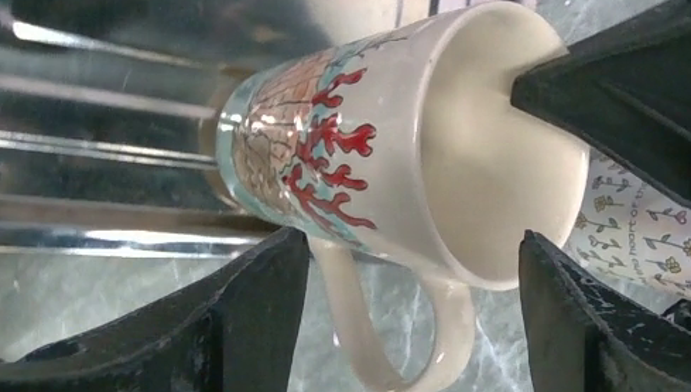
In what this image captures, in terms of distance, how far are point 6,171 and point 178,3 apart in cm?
9.9

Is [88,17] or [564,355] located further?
[88,17]

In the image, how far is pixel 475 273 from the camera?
0.183m

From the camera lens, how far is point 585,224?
382 millimetres

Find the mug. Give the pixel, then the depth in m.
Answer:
(404, 145), 0.164 m

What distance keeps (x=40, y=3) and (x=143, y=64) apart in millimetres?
44

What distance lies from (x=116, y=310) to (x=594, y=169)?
29.4 centimetres

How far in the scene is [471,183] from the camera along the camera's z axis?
0.752 ft

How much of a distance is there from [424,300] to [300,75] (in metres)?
0.180

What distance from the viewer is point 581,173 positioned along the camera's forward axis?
217mm

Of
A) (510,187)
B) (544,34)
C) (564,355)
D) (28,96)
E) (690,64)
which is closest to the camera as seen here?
(564,355)

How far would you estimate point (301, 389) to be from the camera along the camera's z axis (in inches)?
13.04

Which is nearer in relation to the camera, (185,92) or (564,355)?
(564,355)

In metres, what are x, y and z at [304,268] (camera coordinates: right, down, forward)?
(-0.009, 0.017, 0.149)

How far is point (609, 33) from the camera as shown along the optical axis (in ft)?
0.633

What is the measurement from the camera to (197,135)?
0.293m

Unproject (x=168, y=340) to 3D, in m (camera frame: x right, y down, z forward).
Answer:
(-0.023, 0.019, 0.085)

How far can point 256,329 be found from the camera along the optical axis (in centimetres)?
11.0
